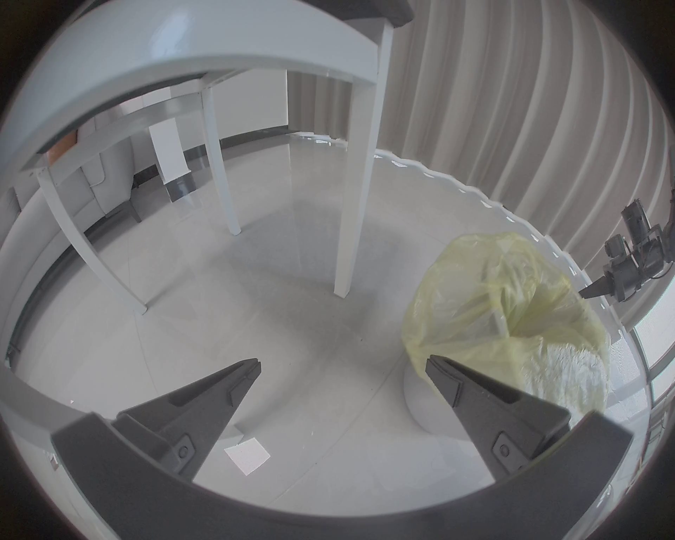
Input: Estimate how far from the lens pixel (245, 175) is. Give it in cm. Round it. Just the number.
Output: 80
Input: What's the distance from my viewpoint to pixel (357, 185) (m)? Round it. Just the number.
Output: 0.20
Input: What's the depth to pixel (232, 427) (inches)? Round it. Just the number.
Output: 8
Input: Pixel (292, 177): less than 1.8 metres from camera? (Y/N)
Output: Y
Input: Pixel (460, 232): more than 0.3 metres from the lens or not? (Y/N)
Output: Y
